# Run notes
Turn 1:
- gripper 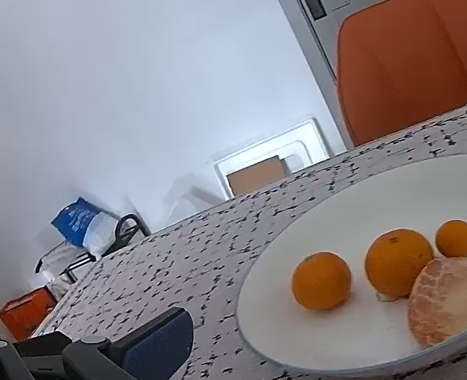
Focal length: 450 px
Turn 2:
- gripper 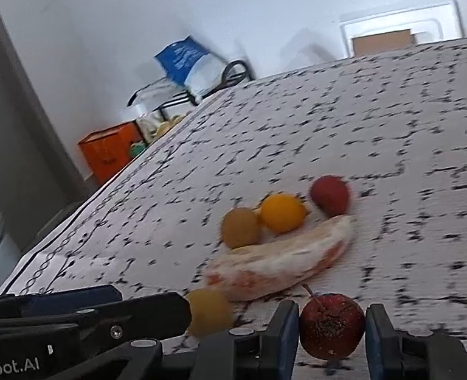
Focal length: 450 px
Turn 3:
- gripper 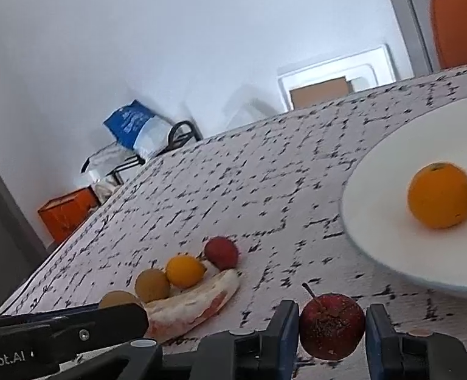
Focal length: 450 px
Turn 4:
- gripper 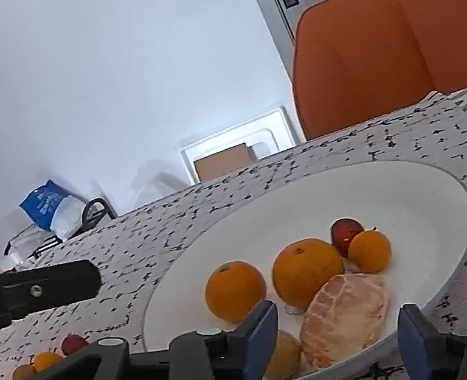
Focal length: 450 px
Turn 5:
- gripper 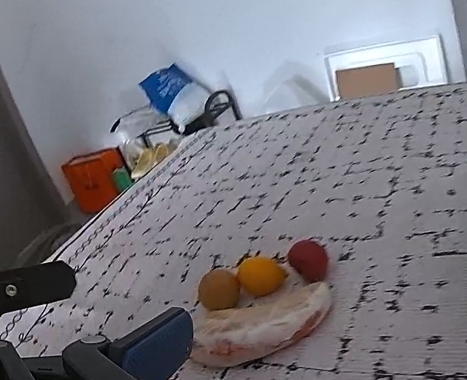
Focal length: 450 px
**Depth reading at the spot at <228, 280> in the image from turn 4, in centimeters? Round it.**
Around 27 centimeters.

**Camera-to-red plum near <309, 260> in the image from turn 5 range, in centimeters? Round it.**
Depth: 25 centimeters.

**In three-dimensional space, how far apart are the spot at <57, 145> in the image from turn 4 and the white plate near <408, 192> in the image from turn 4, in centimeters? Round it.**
My estimate is 202 centimeters.

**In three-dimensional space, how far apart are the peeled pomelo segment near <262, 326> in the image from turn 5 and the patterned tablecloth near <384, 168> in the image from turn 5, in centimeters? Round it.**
Looks like 18 centimeters.

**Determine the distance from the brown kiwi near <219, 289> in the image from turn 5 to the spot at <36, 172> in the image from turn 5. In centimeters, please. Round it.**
Roughly 270 centimeters.

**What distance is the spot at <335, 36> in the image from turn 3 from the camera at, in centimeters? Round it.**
I'd estimate 165 centimeters.

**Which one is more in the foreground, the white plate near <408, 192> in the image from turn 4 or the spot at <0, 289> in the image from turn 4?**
That would be the spot at <0, 289> in the image from turn 4.

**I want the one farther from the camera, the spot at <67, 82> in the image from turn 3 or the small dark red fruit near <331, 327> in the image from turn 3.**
The spot at <67, 82> in the image from turn 3 is farther.

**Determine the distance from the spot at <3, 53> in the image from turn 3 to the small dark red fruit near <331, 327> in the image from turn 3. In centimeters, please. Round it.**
That's roughly 271 centimeters.

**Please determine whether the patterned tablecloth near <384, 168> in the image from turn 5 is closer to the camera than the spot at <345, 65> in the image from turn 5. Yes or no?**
yes

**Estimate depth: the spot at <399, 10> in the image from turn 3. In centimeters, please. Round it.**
149 centimeters from the camera.

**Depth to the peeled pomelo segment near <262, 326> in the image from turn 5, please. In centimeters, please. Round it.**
Somewhere near 22 centimeters.

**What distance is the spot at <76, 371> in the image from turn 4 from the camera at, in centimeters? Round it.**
It's 8 centimeters away.

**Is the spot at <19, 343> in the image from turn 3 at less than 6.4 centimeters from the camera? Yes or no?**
no

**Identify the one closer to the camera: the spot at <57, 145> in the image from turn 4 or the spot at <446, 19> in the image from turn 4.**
The closer one is the spot at <446, 19> in the image from turn 4.

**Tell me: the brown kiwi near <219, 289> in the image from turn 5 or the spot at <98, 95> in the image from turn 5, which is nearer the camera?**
The brown kiwi near <219, 289> in the image from turn 5 is nearer the lens.

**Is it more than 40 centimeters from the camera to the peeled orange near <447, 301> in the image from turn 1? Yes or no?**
no

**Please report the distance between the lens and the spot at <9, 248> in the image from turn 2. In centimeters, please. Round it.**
The spot at <9, 248> in the image from turn 2 sits about 150 centimeters away.

